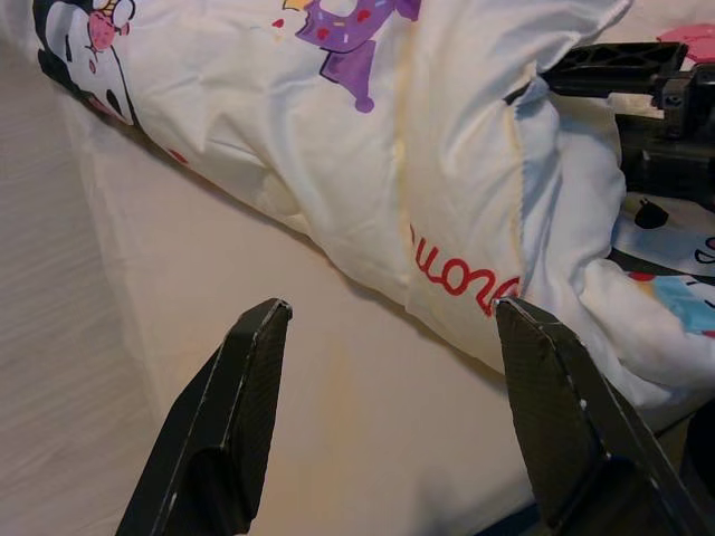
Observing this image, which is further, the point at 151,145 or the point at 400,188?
the point at 151,145

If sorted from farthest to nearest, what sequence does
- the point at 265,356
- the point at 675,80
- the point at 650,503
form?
the point at 675,80, the point at 265,356, the point at 650,503

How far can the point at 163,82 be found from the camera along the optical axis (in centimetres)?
34.8

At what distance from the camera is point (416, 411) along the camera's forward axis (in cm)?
30.1

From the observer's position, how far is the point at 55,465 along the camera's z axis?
740 mm

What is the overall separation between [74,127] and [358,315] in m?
0.358

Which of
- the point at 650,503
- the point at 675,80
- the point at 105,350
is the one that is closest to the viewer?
the point at 650,503

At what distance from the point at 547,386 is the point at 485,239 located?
0.482ft

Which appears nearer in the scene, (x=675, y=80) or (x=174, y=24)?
(x=675, y=80)

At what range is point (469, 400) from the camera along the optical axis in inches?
11.92

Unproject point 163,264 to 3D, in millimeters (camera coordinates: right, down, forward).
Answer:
(-162, -3, 374)

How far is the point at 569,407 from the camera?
0.077m

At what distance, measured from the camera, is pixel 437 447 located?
0.290 meters

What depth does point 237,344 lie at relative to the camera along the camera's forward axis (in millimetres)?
86

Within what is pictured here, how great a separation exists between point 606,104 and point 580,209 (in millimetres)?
62

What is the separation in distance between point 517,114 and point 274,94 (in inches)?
6.69

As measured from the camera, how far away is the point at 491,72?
0.223 m

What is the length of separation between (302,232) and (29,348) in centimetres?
76.7

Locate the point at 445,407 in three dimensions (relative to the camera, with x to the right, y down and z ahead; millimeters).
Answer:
(54, 92, 302)

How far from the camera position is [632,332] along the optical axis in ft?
0.703

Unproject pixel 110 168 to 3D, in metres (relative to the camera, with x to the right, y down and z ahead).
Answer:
(-0.238, -0.094, 0.432)

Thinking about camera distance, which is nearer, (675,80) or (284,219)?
(675,80)
